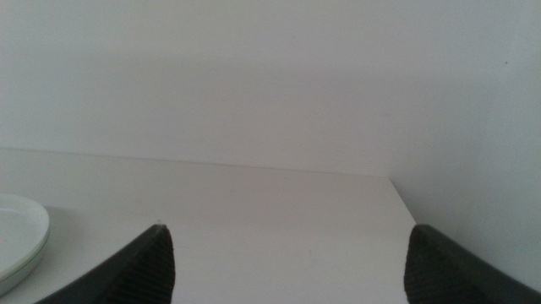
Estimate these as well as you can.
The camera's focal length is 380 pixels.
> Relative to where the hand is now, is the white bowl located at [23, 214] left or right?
Left.
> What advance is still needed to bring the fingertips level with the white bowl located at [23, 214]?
27.7 cm.
